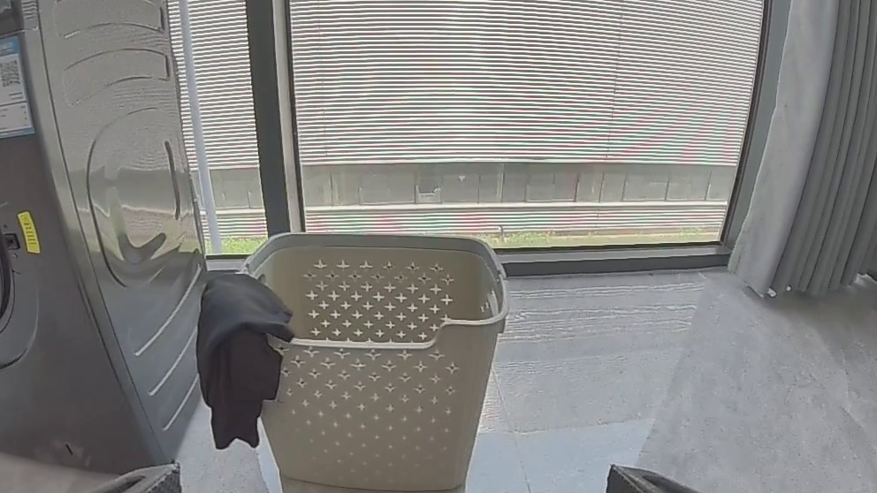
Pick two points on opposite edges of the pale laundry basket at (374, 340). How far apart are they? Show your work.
Real span ≈ 41.5 cm
Opposite edges: (373, 488), (376, 234)
Span in the image = sqrt((376 - 373)^2 + (488 - 234)^2) = 254 px
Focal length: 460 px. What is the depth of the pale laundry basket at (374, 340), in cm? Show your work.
Depth = focal length * real span / span in the image = 460 * 41.5 / 254 = 75.2 cm
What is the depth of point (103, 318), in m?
0.554
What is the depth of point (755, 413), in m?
0.756
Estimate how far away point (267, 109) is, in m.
1.045
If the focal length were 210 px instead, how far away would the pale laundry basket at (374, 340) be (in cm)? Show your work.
Depth = focal length * real span / span in the image = 210 * 41.5 / 254 = 34.3 cm
